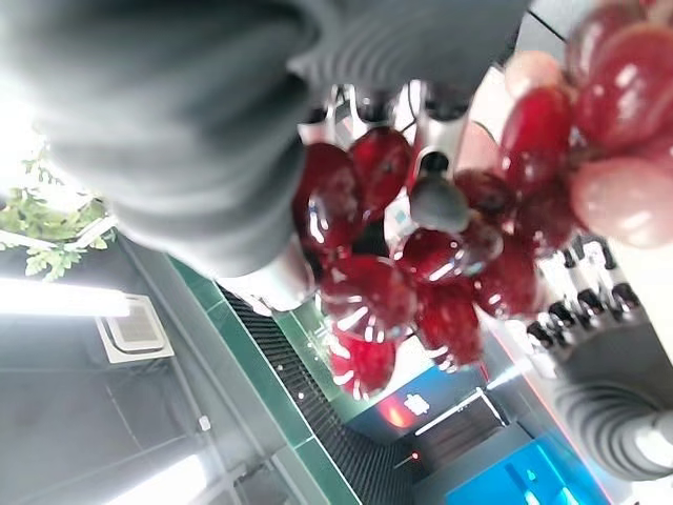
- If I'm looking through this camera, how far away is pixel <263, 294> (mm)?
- 93 millimeters
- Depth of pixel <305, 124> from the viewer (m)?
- 0.120 meters
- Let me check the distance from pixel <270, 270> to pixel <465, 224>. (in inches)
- 2.6 inches
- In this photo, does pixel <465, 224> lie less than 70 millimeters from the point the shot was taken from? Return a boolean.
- false
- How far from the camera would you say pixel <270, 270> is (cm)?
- 8.5 centimeters
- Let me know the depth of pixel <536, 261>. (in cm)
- 14.1 centimeters
